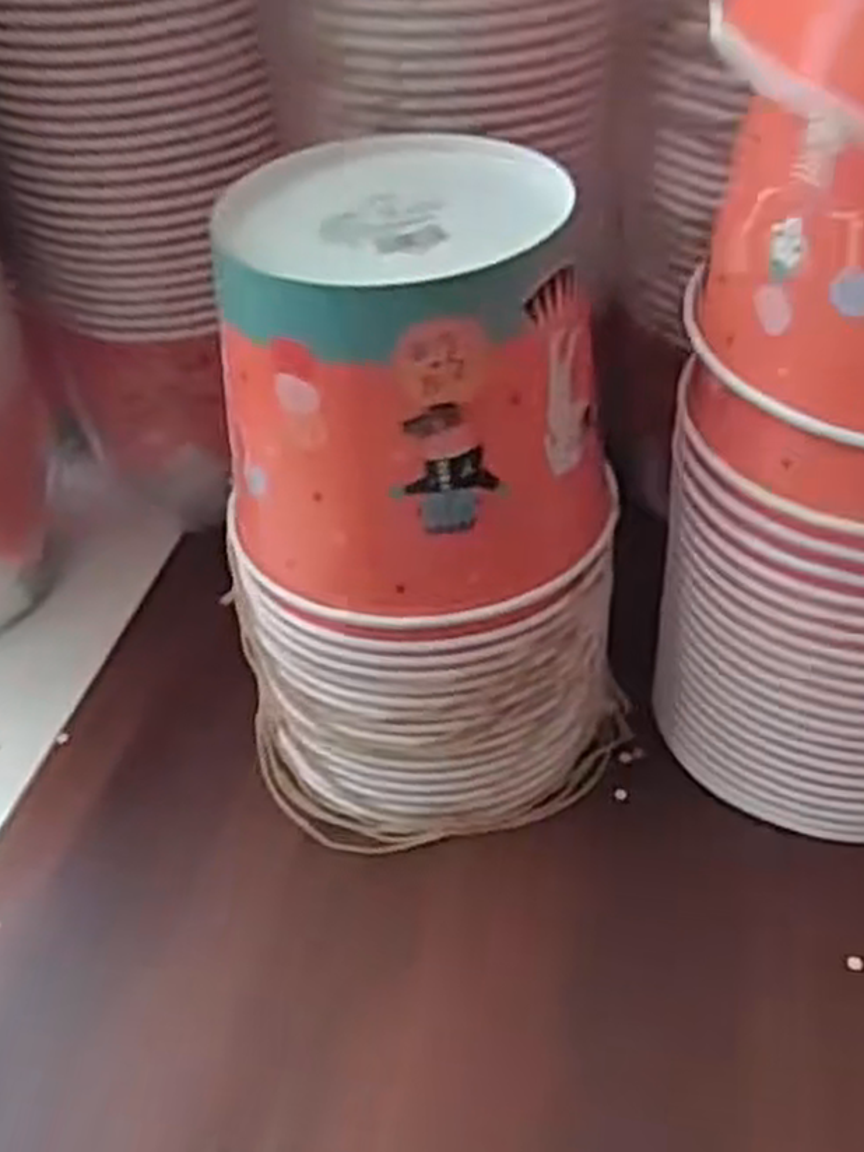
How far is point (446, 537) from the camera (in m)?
0.406
